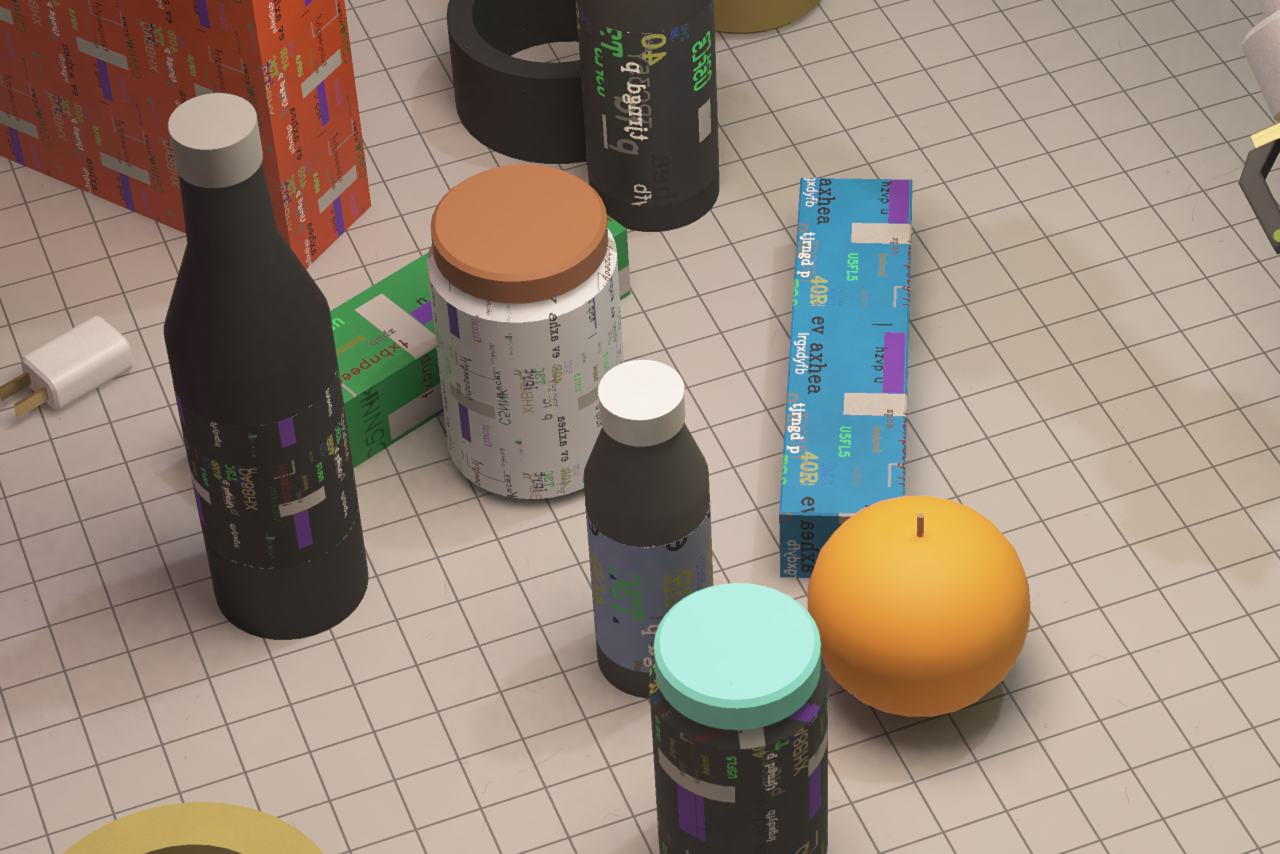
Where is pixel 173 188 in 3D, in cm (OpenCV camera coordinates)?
(-20.0, -10.2, 140.5)

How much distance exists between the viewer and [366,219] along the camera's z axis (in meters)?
1.424

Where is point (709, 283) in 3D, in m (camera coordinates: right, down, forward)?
(0.029, -0.061, 1.385)

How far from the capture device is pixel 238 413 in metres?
1.166

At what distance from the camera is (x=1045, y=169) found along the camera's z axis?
56.25 inches

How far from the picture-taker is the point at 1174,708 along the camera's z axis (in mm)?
1209

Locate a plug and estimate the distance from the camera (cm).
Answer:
[70, 366], 134.0 cm

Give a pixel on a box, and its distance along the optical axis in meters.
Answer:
[845, 360], 1.296 meters

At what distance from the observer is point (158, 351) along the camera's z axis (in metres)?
1.370

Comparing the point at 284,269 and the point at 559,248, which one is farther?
the point at 559,248

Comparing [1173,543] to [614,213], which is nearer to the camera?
[1173,543]

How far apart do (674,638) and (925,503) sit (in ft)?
0.460

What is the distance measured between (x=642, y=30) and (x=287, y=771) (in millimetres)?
341

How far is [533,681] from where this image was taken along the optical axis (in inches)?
48.49

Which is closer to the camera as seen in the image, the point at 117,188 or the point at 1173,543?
the point at 1173,543

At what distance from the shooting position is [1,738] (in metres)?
1.223

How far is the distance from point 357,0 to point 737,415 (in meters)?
0.332

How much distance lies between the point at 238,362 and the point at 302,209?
0.239m

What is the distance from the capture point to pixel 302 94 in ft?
4.425
